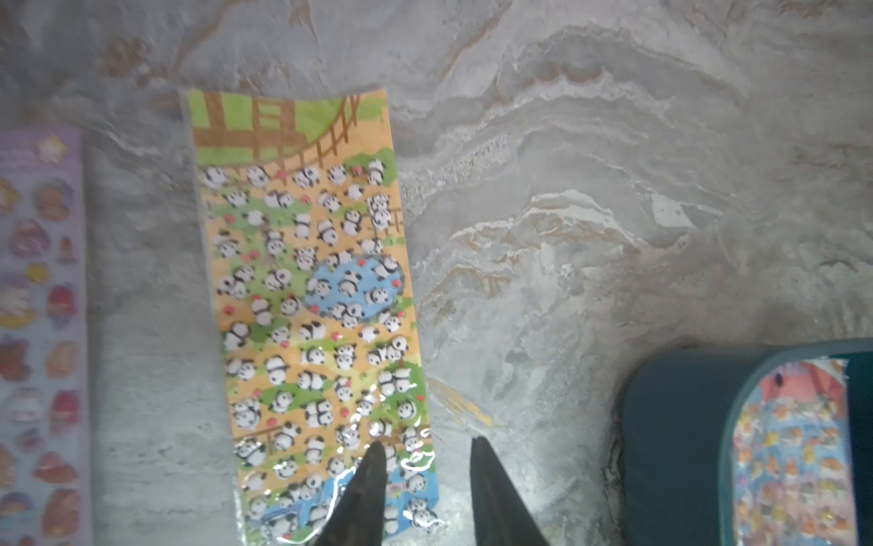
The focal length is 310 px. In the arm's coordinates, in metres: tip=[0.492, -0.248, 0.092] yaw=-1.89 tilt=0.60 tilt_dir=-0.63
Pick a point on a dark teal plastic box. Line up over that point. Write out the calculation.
Dark teal plastic box: at (689, 389)
Where the gripper would land: (402, 394)
Offset right in the picture ≈ 0.142 m
Offset up in the picture ≈ 0.004 m
Picture right, in the arm's axes = (cos(yaw), sin(yaw)) = (cos(-1.89), sin(-1.89)) = (-0.314, -0.949)
Picture up, in the arm's axes = (-sin(yaw), cos(yaw)) = (0.949, -0.314)
Move = offset right × picture right + offset up × picture up = 0.142 × (-0.314, -0.949) + 0.004 × (0.949, -0.314) = (-0.041, -0.136) m
Goal = tip + move = (0.492, -0.248) + (-0.041, -0.136) = (0.451, -0.384) m
Distance to move = √((-0.041)² + (-0.136)²) = 0.142 m
Lined up before the move (within 0.02 m)? 0.142 ≥ 0.02, so no
